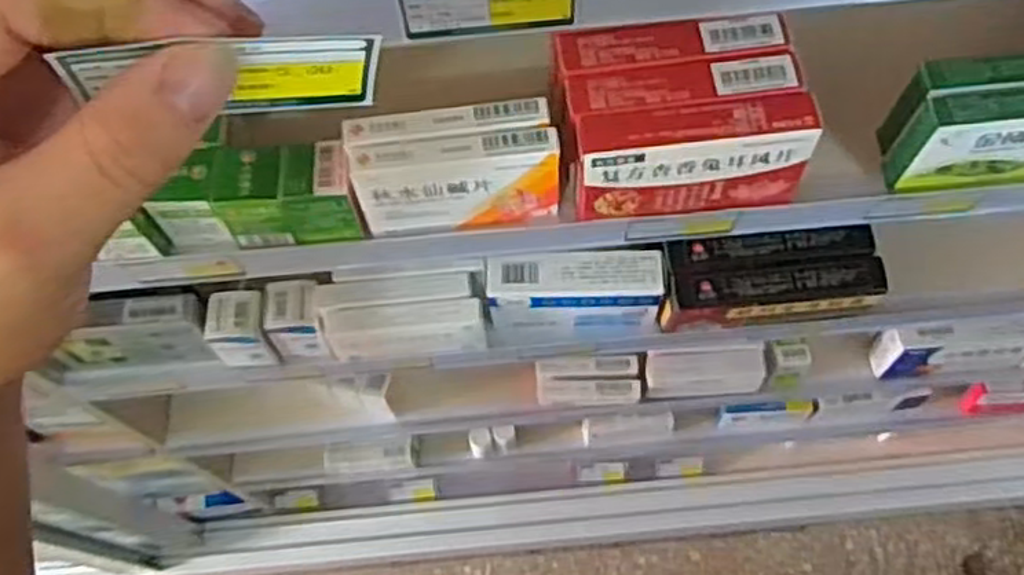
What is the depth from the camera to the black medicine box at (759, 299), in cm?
71.4
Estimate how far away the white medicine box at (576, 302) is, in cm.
73.6
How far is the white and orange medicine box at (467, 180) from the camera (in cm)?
52.8
